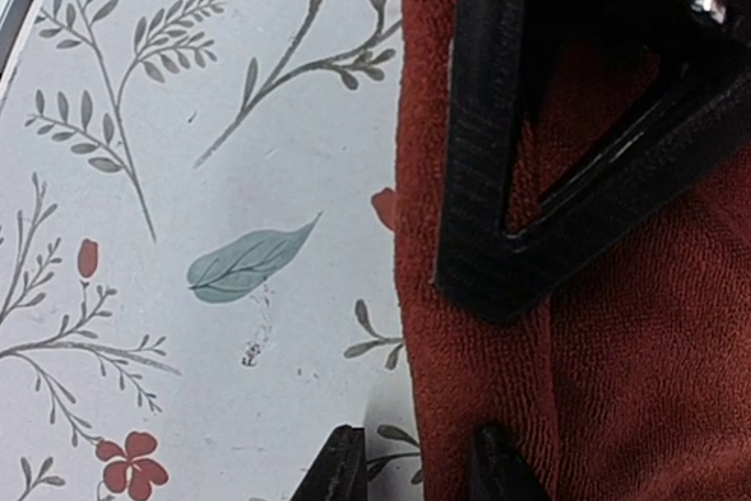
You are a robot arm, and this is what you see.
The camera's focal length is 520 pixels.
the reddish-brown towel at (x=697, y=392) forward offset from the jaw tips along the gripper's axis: 1.1 centimetres
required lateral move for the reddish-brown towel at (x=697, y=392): right
